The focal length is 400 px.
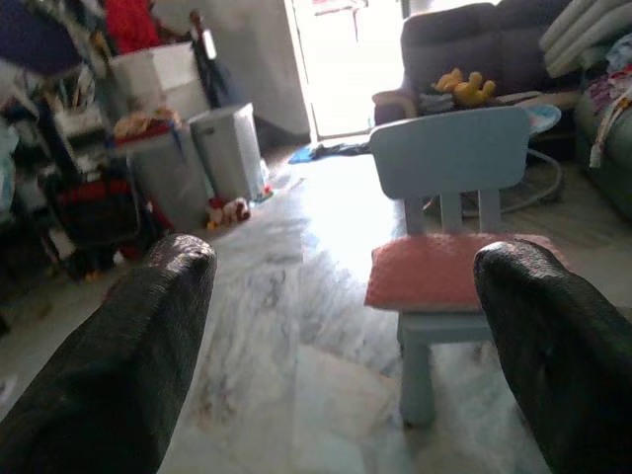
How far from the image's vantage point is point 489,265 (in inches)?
3.96

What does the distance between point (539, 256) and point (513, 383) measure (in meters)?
0.029

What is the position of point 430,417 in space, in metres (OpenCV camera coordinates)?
(0.246, 0.408, 0.914)

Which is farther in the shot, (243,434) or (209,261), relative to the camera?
(243,434)

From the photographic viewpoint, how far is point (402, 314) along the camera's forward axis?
33.39 inches

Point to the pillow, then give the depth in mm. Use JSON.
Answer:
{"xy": [454, 270], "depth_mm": 836}

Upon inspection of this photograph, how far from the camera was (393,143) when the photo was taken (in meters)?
0.931

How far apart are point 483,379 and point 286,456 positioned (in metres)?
0.502

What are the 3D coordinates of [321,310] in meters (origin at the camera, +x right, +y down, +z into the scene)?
(0.001, 0.246, 1.351)

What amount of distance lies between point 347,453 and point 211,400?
402mm

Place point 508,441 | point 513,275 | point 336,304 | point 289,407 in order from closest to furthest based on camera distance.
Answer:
point 513,275
point 508,441
point 289,407
point 336,304

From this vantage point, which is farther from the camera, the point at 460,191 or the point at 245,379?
the point at 245,379

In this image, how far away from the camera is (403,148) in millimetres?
931

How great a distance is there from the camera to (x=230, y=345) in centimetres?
126.9

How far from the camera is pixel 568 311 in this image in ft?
0.223

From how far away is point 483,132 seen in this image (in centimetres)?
90.3

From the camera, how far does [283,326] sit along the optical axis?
4.298 ft

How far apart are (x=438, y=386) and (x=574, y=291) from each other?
102.1 cm
